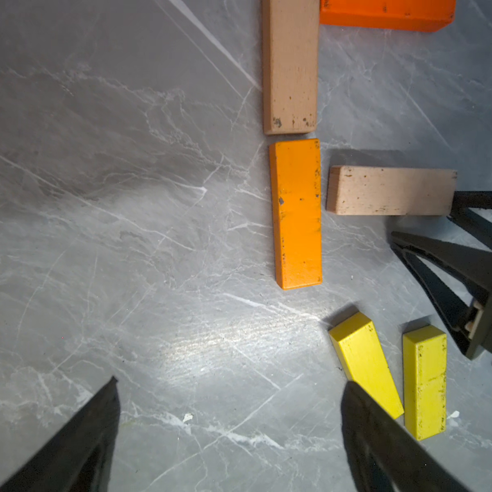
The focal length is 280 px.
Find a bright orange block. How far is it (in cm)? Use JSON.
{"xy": [294, 158], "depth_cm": 16.3}
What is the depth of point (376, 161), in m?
0.190
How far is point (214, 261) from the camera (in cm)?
18.1
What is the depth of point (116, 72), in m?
0.150
